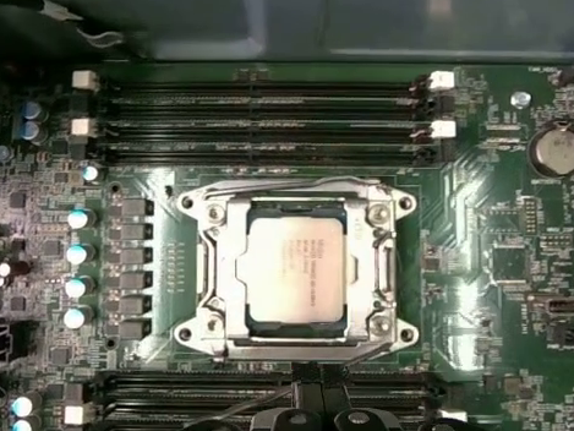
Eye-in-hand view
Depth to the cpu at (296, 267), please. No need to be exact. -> 20 centimeters
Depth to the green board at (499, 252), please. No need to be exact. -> 21 centimeters
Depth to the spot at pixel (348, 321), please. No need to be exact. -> 20 centimeters
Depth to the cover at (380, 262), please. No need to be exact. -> 20 centimeters
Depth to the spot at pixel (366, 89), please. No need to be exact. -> 21 centimeters
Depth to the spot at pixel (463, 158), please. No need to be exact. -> 21 centimeters
